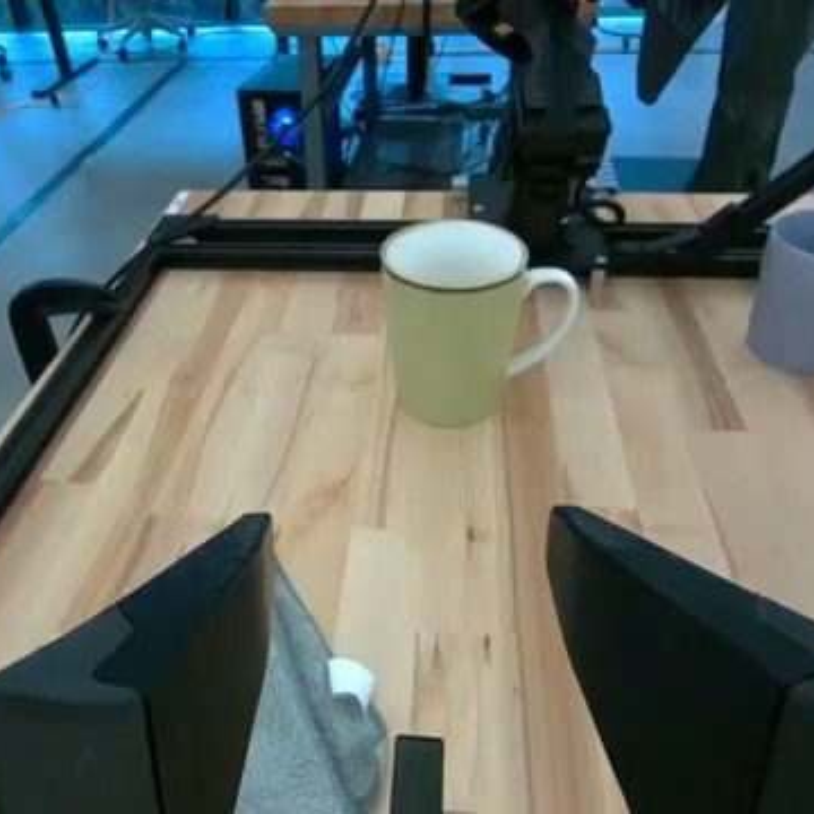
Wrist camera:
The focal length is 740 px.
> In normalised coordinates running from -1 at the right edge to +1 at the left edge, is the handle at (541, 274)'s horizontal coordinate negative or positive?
negative
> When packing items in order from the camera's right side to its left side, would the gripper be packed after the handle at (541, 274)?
yes
